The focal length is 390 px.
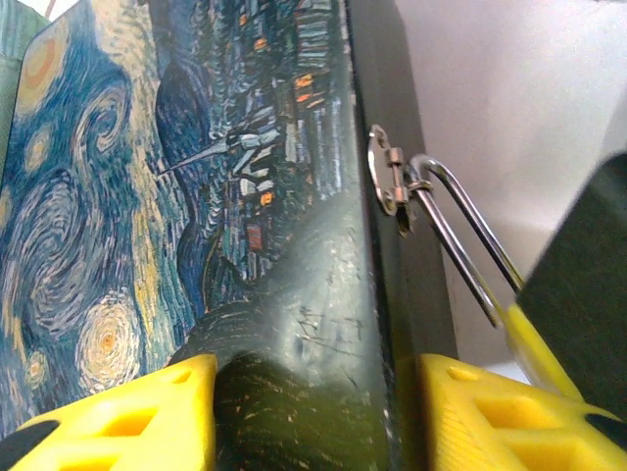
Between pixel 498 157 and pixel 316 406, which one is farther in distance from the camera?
pixel 498 157

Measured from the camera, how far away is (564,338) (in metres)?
0.076

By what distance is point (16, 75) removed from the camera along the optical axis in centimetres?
21.6

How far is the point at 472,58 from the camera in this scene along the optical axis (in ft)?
0.539

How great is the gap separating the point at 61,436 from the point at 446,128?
161 millimetres

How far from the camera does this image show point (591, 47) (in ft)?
0.469

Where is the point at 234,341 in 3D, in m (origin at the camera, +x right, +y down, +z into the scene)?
(-0.018, 0.024, 0.088)

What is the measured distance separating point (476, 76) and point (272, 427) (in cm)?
15.6

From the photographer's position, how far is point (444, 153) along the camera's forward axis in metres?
0.162

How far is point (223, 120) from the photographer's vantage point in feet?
0.340

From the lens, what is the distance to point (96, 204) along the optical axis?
0.127 m

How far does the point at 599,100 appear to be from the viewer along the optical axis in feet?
0.453

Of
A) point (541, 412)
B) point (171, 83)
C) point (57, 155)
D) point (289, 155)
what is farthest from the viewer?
point (57, 155)

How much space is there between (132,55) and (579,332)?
0.496ft

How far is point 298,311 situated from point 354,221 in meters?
0.022

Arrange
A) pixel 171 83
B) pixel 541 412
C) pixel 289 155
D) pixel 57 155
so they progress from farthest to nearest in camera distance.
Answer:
pixel 57 155 → pixel 171 83 → pixel 289 155 → pixel 541 412

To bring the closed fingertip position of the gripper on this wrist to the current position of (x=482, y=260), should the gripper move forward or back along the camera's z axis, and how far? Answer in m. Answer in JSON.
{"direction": "forward", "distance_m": 0.053}

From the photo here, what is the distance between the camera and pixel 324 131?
86mm

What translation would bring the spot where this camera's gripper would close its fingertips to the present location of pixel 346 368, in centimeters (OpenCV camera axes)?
(0.4, -1.0, -2.1)

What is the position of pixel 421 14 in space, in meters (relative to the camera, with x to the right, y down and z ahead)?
(0.051, -0.104, 0.181)

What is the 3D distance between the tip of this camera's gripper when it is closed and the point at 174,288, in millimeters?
44

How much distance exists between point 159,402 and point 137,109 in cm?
9.5

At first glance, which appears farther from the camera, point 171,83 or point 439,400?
point 171,83

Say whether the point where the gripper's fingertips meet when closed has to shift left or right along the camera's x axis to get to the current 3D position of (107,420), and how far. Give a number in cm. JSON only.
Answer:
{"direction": "left", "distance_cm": 3.9}

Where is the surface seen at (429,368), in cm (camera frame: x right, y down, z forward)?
(2.5, 2.9, 8.3)

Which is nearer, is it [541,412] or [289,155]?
[541,412]
